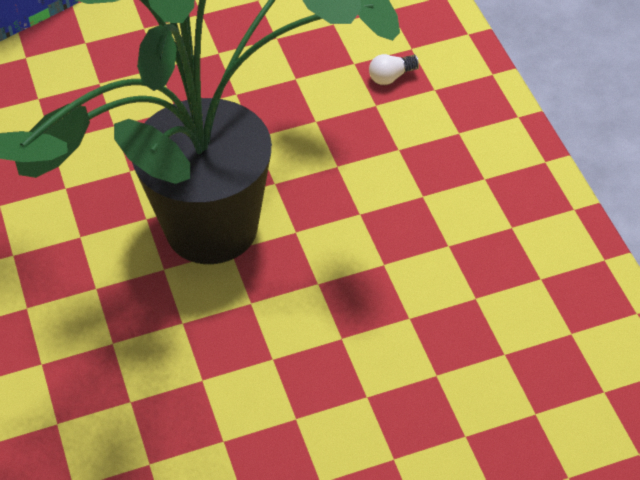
The bulb at [391, 67]: how much farther than the surface at [210, 157] in m?
0.135

what is distance between the surface at [345, 365] and the bulb at [391, 67]
In m, please.
0.251

From the camera's point of view, is the surface at [395, 126] more than 2 m away? Write 1 for yes and 0 for no.
0

Give me the range from the camera to the surface at [20, 263]. In m, please.
0.927

What's the camera's distance to the surface at [124, 149] in m?
0.806

please estimate depth for the surface at [345, 365]
In m, please.
0.870

closest to cam between the surface at [176, 378] and the surface at [236, 93]?
surface at [176, 378]

